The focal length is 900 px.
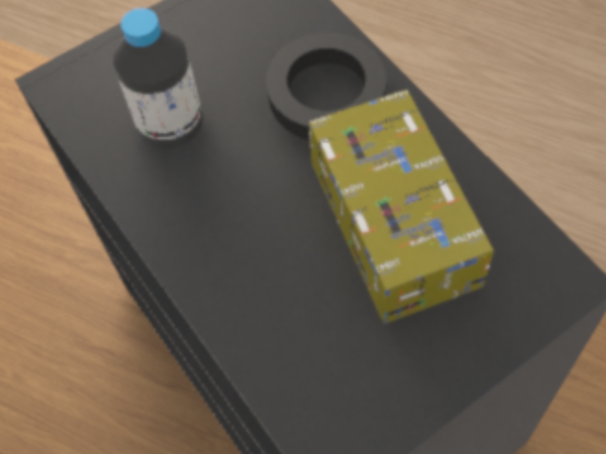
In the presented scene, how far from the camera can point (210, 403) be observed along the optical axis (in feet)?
4.03

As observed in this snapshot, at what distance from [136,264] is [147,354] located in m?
0.34

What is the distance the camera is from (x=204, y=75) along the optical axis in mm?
895

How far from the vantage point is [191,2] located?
3.091 ft

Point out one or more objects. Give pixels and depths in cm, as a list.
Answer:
- bottle [156,80]: 76.9 cm
- box [399,206]: 73.2 cm

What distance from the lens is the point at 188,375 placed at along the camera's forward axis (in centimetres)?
124.8

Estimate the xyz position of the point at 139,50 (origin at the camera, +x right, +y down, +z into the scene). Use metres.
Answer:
(-0.136, -0.147, 0.756)

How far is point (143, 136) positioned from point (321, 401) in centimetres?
30.6

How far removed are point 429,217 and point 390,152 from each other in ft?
0.23

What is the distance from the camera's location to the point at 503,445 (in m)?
1.05

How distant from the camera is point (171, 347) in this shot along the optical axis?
1269 mm

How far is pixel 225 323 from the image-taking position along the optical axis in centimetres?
76.6

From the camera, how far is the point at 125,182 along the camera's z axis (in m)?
0.84

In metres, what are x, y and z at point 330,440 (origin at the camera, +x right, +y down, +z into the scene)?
(0.022, 0.168, 0.713)
